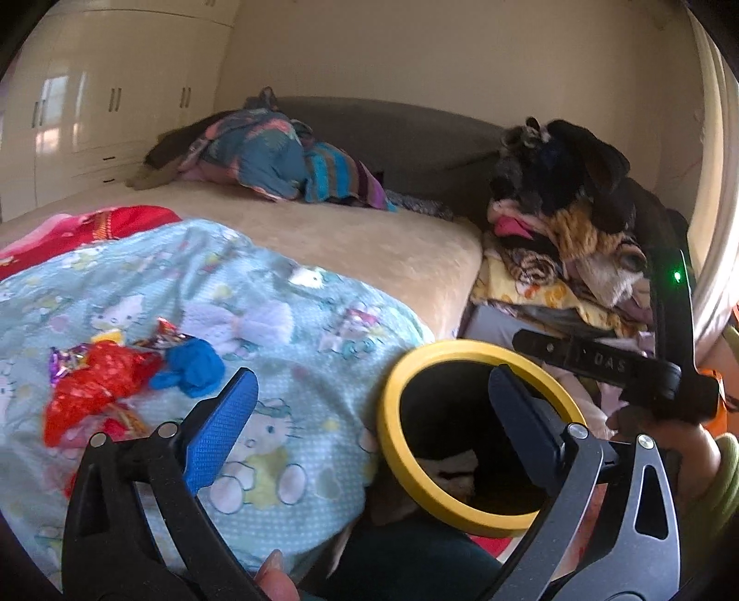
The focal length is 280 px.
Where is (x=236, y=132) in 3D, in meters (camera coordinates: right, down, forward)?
(-0.606, -0.736, 1.044)

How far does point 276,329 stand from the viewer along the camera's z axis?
0.305 metres

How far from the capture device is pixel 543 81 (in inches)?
44.64

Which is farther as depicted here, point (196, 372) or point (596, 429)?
point (596, 429)

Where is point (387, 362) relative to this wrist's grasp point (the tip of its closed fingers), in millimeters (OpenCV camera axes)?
(22, 44, 195)

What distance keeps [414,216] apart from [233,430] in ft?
4.058

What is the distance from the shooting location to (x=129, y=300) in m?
0.302

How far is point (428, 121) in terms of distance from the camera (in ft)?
4.683

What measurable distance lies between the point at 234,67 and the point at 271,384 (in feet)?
10.579

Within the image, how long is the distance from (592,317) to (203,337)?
1.142 meters

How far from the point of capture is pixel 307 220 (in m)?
0.881

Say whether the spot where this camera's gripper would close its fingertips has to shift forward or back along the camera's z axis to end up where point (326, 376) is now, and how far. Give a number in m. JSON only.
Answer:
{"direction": "forward", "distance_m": 0.151}

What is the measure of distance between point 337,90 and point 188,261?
1944 mm

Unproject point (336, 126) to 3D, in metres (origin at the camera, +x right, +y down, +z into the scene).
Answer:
(-0.218, -1.091, 1.620)

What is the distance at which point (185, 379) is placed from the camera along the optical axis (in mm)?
208

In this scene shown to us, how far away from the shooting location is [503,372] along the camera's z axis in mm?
98

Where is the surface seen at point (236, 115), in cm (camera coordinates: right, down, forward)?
(-64.6, -86.8, 107.5)

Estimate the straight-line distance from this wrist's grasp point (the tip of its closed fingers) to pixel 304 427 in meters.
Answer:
0.140

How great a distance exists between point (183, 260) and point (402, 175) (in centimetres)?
136.4

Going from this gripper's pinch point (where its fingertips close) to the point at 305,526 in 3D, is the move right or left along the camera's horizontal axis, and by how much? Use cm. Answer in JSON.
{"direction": "left", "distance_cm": 4.9}

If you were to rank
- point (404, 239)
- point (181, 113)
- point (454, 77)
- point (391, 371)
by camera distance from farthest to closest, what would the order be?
point (181, 113)
point (454, 77)
point (404, 239)
point (391, 371)

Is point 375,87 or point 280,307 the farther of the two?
point 375,87

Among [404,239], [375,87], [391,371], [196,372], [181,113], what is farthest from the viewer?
[181,113]

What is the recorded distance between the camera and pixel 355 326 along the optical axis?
0.373m

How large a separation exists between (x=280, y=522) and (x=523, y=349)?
0.228 meters

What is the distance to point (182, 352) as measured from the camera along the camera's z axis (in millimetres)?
233

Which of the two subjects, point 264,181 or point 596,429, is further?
point 264,181
